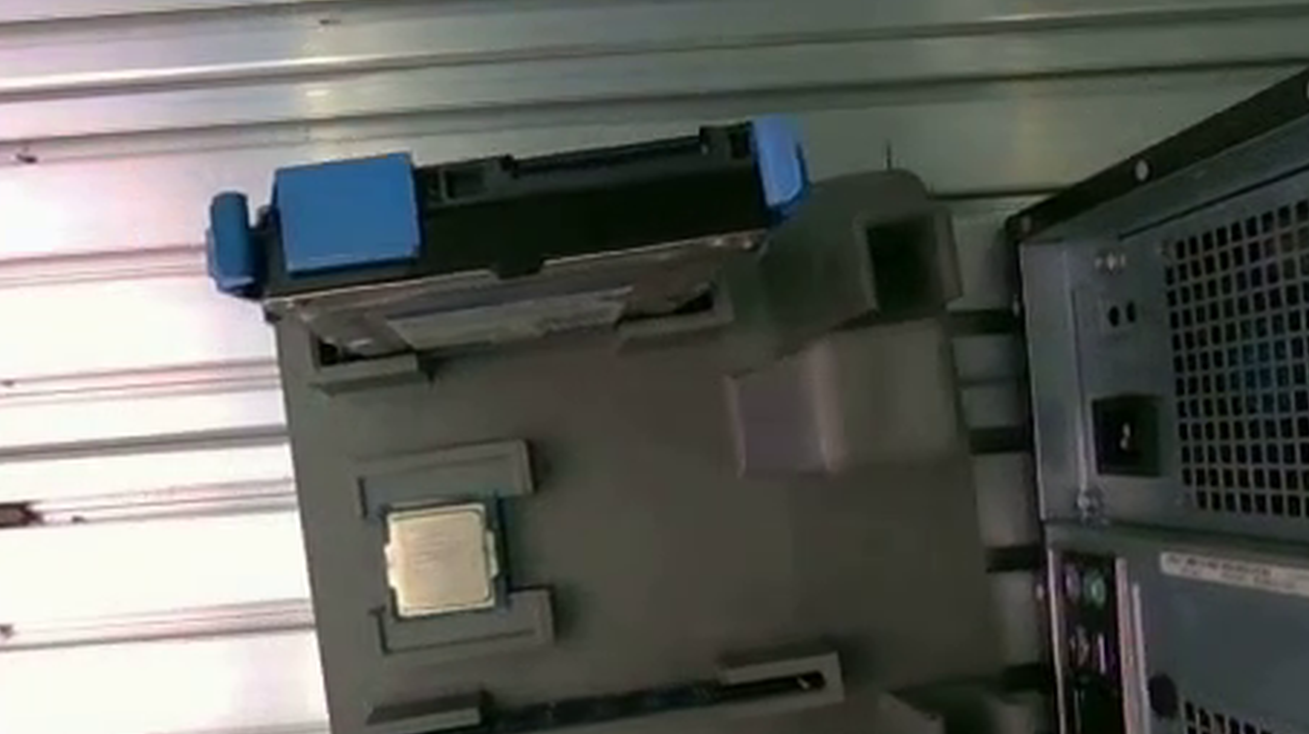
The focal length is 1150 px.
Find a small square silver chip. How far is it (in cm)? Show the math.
Pixel: (437, 559)
Endpoints: (384, 565), (497, 556)
Span in pixels = √((497 - 384)² + (565 - 556)²) = 113 px
Physical span ≈ 3.5 cm
Distance = focal length · physical span / span in pixels = 1150 · 3.5 / 113 = 35.6 cm
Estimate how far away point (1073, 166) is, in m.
0.39
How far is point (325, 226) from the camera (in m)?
0.22
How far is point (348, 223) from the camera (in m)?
0.22
